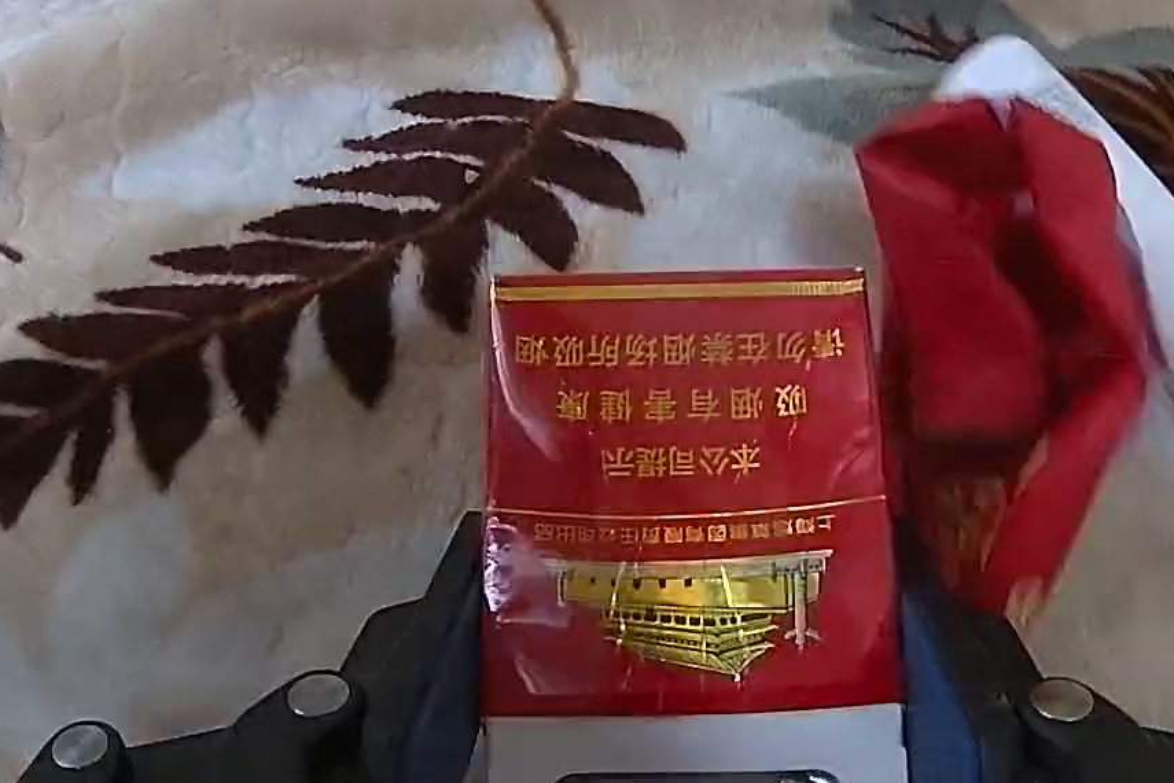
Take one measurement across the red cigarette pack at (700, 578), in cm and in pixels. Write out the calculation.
Physical span ≈ 5.2 cm
Edges: (482, 583), (897, 574)
Span in the image = √((897 - 482)² + (583 - 574)²) = 415 px
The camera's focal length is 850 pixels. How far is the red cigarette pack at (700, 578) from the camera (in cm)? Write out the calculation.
Depth = focal length · physical span / span in the image = 850 · 5.2 / 415 = 10.7 cm
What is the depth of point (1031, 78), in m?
0.157
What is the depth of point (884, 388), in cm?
12.2
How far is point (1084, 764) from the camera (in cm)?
6.5
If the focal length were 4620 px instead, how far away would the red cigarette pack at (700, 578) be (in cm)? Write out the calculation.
Depth = focal length · physical span / span in the image = 4620 · 5.2 / 415 = 57.9 cm
